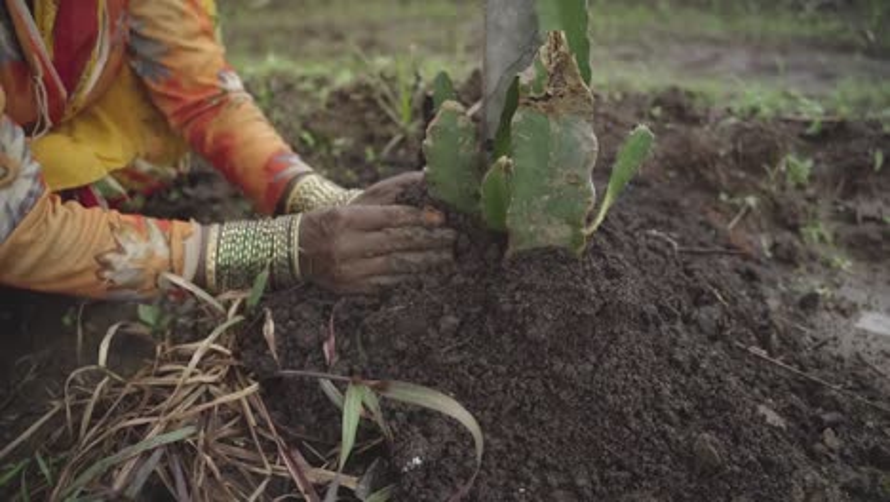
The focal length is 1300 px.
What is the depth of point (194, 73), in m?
1.763
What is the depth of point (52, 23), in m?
1.586
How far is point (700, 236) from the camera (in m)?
1.711
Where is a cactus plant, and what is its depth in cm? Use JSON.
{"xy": [552, 158], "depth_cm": 134.9}
